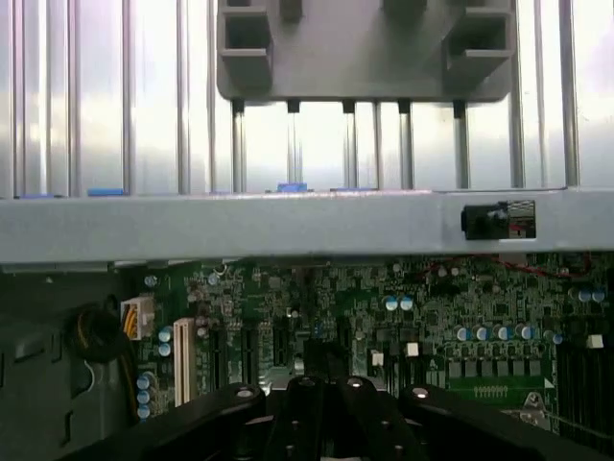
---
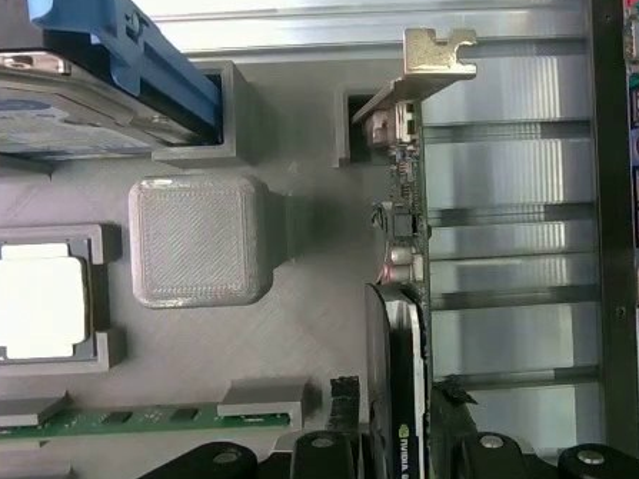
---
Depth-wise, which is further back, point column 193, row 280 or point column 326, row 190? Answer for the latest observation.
Point column 326, row 190 is more distant.
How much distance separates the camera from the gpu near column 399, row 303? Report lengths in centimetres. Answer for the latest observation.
Somewhere near 14.8 cm.
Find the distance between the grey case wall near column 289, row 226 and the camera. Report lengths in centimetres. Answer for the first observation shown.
That's 9.8 cm.
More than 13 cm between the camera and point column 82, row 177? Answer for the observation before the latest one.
yes
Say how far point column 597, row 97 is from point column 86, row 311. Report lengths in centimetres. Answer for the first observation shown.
About 36.3 cm apart.
